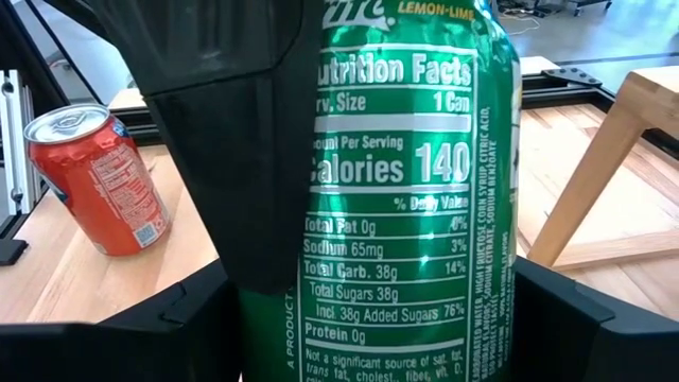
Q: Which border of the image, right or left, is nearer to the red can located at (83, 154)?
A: left
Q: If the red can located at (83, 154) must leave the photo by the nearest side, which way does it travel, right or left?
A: left
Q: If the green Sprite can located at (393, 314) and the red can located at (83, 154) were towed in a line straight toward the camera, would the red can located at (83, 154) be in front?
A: no
